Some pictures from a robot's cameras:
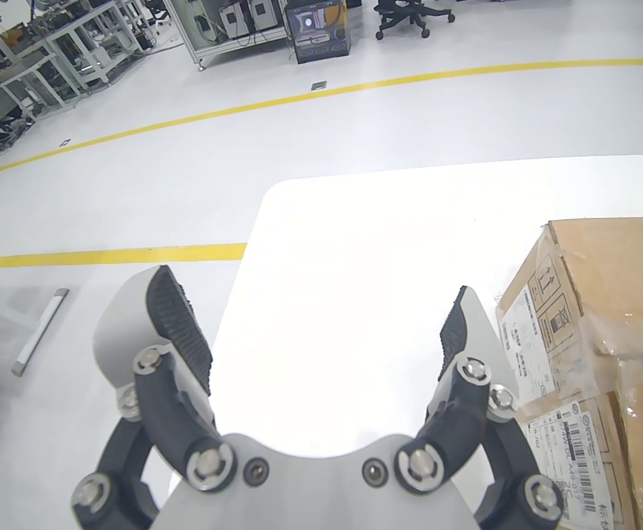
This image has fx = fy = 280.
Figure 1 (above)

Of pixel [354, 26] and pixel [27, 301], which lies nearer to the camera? Pixel [27, 301].
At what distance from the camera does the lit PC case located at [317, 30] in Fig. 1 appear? About 2.35 meters.
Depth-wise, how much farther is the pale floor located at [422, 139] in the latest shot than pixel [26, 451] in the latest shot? About 0.62 meters.
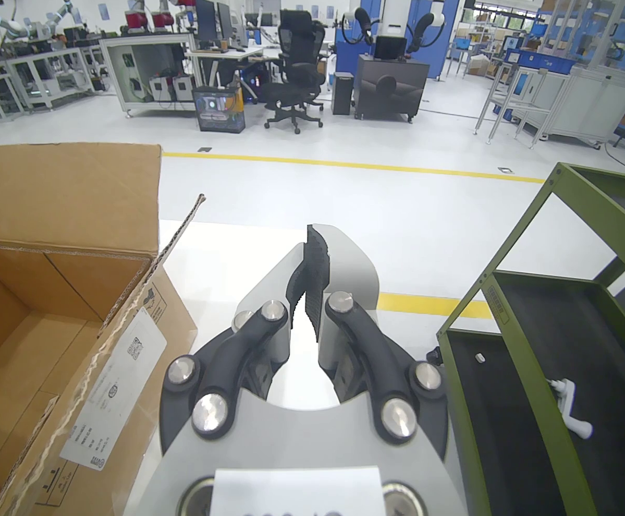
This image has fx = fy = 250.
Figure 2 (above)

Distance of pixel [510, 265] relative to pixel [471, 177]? About 1.13 meters.
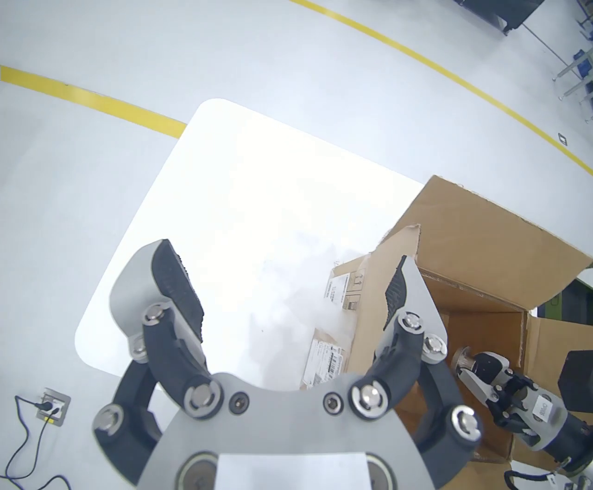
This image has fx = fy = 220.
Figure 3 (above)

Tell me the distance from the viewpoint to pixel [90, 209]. About 0.94 meters.
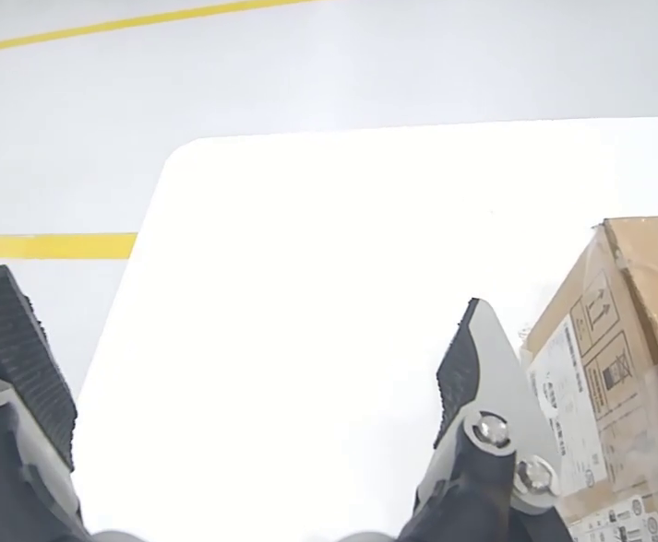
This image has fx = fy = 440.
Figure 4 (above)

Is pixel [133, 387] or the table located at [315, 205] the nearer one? Pixel [133, 387].
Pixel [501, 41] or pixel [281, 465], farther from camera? Pixel [501, 41].
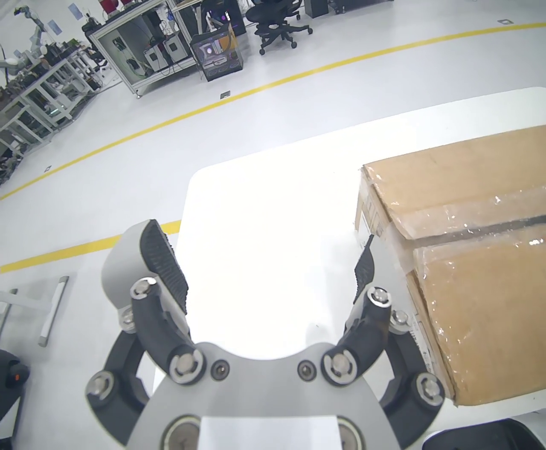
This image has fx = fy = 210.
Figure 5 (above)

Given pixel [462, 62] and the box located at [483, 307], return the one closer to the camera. The box located at [483, 307].
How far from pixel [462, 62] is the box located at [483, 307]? About 2.40 meters.
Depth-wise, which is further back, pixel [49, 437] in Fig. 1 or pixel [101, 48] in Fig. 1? Pixel [101, 48] in Fig. 1.
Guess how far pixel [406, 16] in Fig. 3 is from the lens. About 1.81 meters.
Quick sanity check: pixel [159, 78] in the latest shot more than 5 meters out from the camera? No.
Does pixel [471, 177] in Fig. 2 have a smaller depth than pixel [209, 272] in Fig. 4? No.
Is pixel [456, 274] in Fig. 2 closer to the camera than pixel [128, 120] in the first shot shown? Yes.
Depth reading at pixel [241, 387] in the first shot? About 0.37 meters.
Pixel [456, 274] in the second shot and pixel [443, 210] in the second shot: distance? About 0.64 meters.
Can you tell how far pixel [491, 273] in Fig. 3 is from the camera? About 0.30 meters.
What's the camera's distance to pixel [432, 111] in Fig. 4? About 1.56 meters.
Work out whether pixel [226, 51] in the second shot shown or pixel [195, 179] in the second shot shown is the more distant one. Pixel [226, 51] in the second shot shown.
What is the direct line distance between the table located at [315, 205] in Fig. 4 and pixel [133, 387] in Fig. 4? About 0.28 meters.
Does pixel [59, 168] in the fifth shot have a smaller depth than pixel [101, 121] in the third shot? No.
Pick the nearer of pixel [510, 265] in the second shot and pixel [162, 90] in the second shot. Pixel [510, 265] in the second shot.
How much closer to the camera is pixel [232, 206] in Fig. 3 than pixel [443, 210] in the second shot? 1.37 meters.
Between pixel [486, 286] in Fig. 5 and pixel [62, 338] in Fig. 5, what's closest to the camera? Pixel [486, 286] in Fig. 5.
